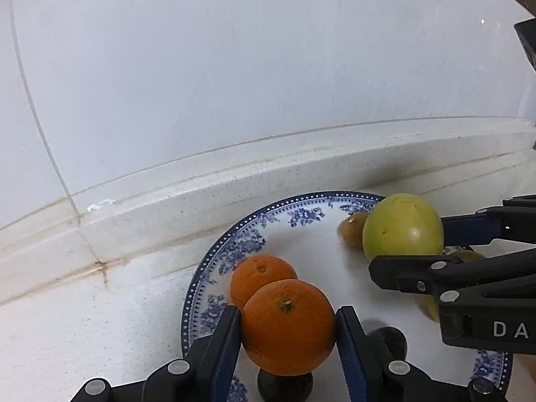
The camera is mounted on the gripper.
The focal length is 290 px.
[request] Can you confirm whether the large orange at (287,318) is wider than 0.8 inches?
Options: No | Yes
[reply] Yes
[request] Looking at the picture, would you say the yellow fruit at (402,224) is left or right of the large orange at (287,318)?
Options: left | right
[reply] right
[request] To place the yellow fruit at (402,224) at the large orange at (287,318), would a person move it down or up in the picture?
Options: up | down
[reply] down
